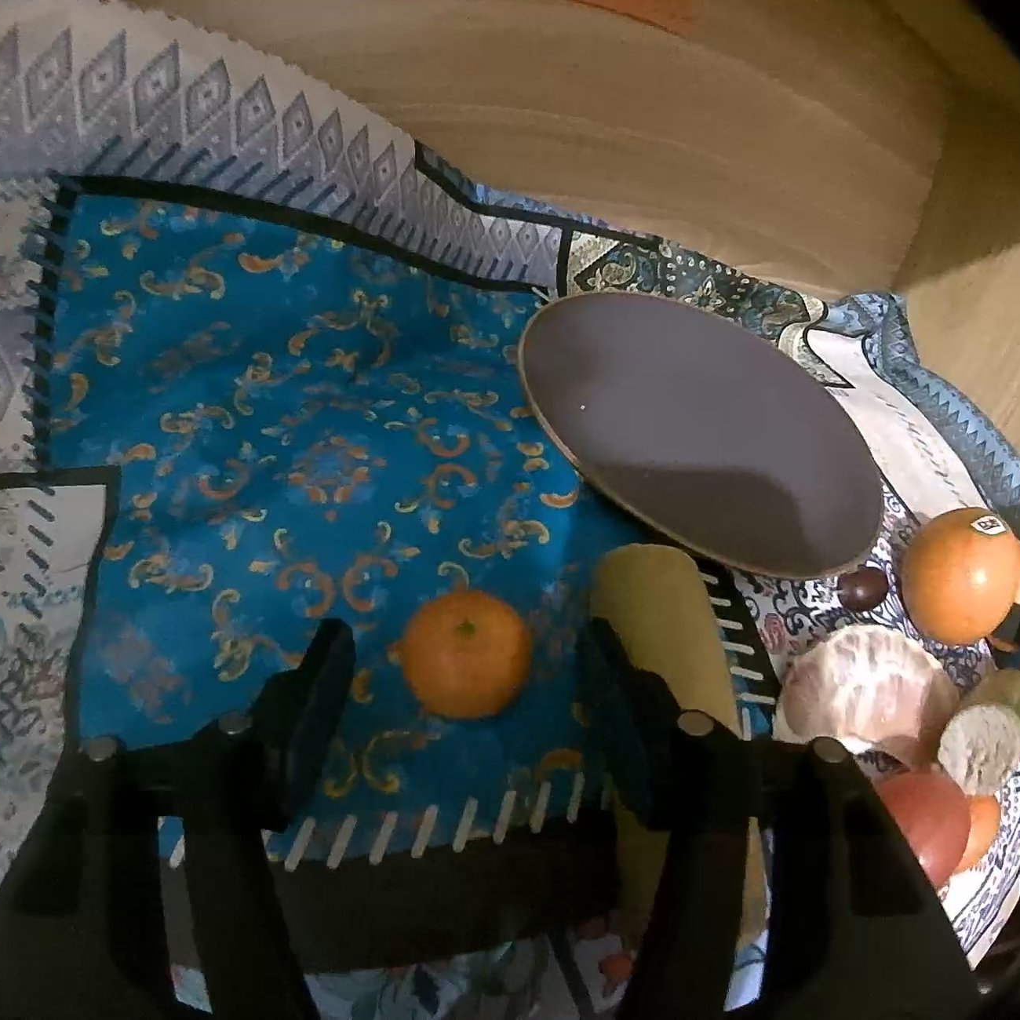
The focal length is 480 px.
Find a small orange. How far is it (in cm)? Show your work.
Location: (464, 646)
Edge pixels: (400, 653), (530, 653)
Span in the image = 530 − 400 = 130 px
Real span ≈ 3.3 cm
Depth = focal length × real span ÷ span in the image = 480 × 3.3 ÷ 130 = 12.2 cm
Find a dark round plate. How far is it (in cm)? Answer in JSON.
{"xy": [708, 433], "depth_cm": 20.3}
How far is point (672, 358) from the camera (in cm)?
23.7
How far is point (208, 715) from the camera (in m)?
0.110
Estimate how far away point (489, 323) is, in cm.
24.9
